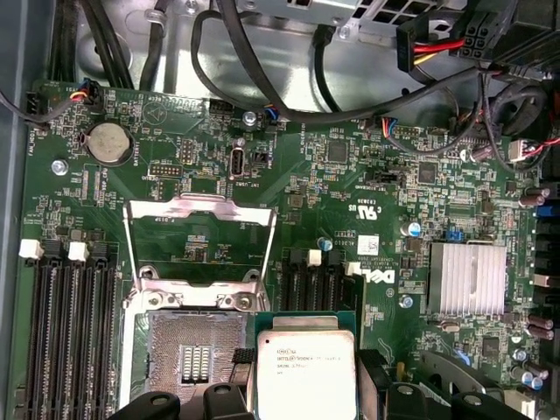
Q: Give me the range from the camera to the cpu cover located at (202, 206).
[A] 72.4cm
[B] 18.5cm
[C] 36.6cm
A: B
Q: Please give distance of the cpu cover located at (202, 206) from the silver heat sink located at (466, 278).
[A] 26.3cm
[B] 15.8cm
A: B
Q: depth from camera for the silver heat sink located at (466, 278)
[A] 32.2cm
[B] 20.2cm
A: B
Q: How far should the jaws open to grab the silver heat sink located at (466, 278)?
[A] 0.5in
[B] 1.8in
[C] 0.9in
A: B
